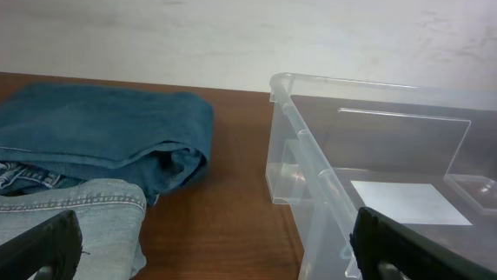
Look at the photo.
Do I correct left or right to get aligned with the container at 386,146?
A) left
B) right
B)
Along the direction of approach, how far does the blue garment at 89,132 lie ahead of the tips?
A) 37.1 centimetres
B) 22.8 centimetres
B)
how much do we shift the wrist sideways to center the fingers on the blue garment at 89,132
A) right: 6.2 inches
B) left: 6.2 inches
B)
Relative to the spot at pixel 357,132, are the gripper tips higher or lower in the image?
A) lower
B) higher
A)
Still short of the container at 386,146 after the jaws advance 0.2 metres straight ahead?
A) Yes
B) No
A)
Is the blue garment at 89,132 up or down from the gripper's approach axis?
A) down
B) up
A)
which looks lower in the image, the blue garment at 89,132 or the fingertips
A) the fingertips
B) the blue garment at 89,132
A)
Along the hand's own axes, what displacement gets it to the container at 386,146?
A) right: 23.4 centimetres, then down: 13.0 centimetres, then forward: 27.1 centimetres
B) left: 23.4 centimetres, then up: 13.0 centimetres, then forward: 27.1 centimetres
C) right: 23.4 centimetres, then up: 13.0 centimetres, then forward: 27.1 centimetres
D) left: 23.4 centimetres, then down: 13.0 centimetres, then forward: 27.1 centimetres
A)
